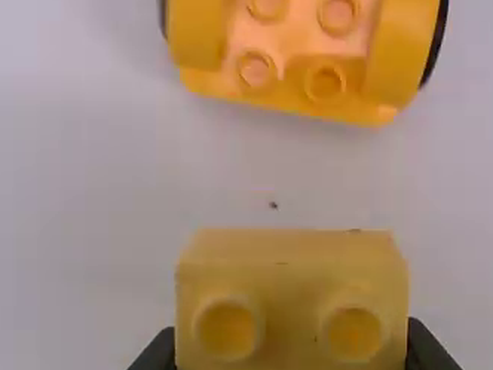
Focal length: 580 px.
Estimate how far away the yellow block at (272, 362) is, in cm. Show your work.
Real size ≈ 3.1 cm
Endpoints: (175, 362), (404, 362)
Apparent size = 404 − 175 = 229 px
Distance from the camera = focal length × real size / apparent size = 580 × 3.1 / 229 = 7.9 cm
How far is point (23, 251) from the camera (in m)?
0.16
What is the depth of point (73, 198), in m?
0.16
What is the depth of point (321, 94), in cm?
13.0
